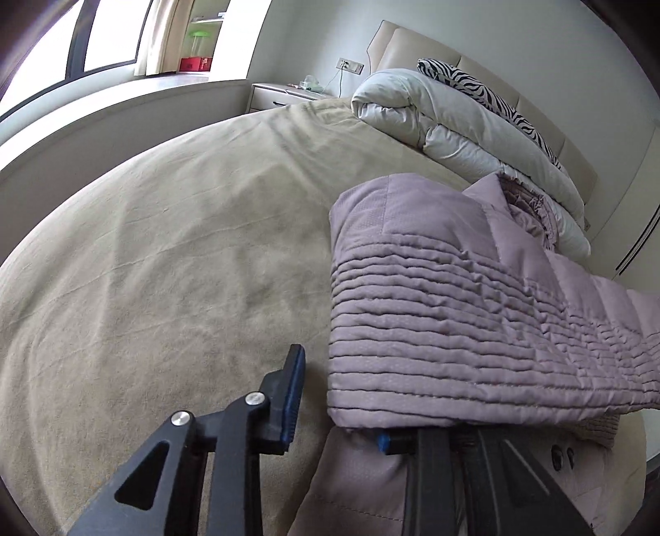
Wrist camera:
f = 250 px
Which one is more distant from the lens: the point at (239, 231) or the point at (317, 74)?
The point at (317, 74).
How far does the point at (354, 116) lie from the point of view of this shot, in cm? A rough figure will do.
63 cm.
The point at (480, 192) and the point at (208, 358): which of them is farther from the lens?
The point at (480, 192).
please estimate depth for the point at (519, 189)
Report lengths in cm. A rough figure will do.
36 cm.
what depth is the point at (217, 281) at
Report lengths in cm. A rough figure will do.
14 cm.
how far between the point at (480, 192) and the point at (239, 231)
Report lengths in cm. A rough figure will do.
34 cm.
